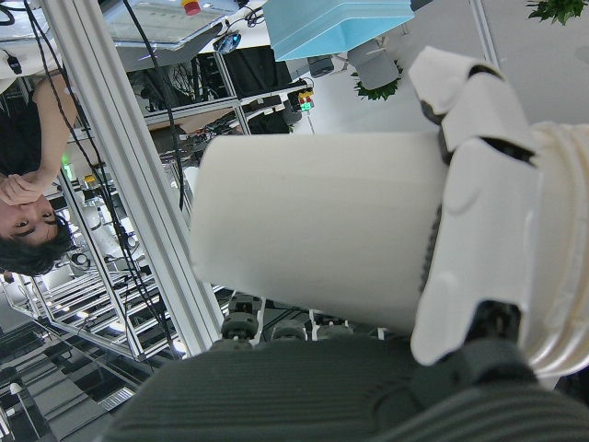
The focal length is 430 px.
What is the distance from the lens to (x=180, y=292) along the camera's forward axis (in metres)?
0.577

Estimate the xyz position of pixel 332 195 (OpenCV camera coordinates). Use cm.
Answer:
(1.0, -0.7, 11.2)

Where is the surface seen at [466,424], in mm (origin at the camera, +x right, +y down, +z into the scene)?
(27, 32, 68)

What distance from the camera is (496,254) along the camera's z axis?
77 mm

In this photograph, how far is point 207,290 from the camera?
1.962ft

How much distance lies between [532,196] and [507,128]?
0.048 feet

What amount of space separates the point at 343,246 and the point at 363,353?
0.091ft

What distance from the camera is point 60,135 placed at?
3.623 ft

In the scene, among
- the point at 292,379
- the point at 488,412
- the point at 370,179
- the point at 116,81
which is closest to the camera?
the point at 488,412

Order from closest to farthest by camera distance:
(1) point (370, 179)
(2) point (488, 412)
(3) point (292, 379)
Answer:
(2) point (488, 412), (3) point (292, 379), (1) point (370, 179)

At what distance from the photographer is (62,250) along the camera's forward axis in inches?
46.88

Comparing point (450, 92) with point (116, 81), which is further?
point (116, 81)

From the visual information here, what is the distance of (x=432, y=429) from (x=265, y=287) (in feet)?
0.236

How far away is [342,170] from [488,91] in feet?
0.128

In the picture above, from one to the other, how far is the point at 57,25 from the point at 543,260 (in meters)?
0.588

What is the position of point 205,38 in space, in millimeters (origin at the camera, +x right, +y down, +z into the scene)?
(-240, -495, 1135)

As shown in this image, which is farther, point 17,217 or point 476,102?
point 17,217

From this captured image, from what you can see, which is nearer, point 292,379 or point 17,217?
point 292,379

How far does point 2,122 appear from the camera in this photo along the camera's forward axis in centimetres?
117.1

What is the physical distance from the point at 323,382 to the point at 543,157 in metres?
0.067

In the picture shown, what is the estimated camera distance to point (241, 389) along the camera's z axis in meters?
0.086

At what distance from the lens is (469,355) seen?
73 millimetres

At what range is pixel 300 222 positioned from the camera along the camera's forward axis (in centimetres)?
11.6
